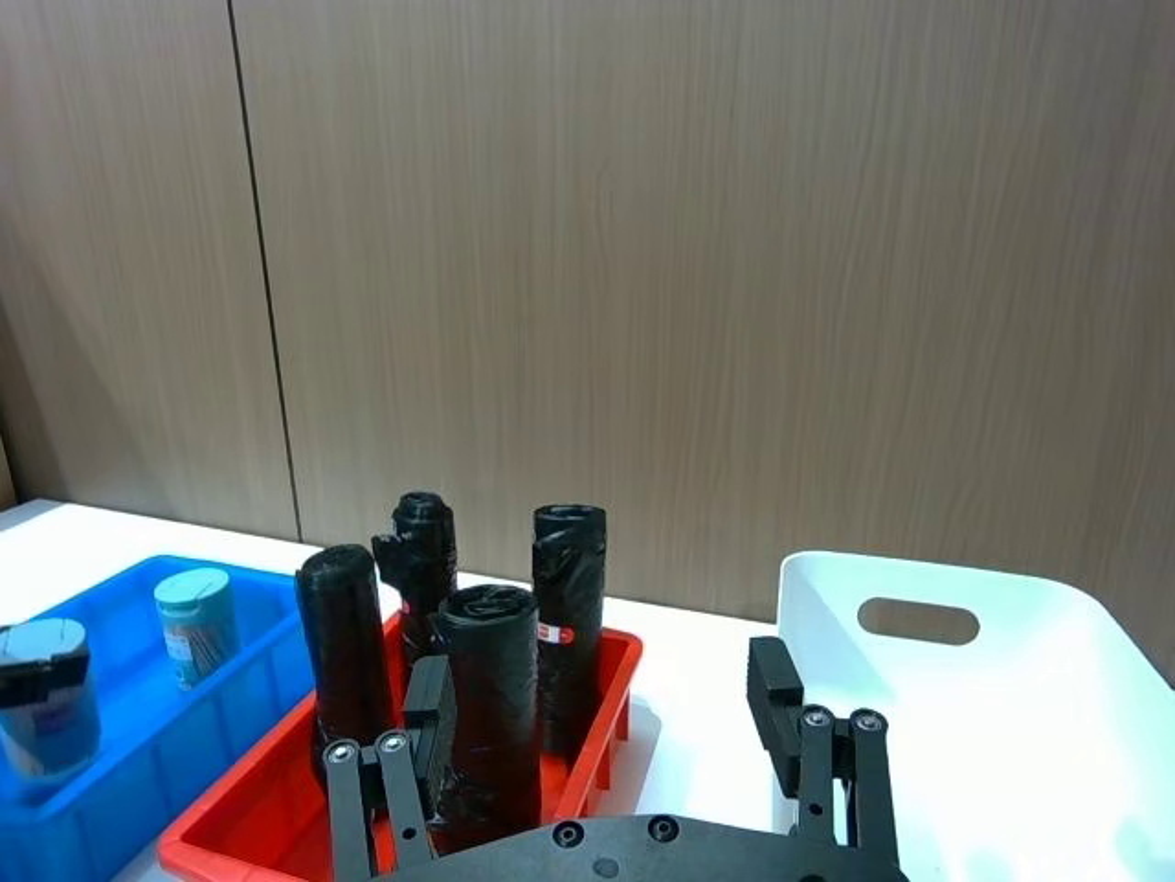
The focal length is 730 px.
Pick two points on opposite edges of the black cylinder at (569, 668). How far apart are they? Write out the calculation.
Actual span ≈ 16.2 cm
Edges: (569, 506), (569, 757)
Span in the image = 757 - 506 = 251 px
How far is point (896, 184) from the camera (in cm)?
49.9
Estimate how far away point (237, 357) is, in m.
0.704
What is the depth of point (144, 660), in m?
0.548
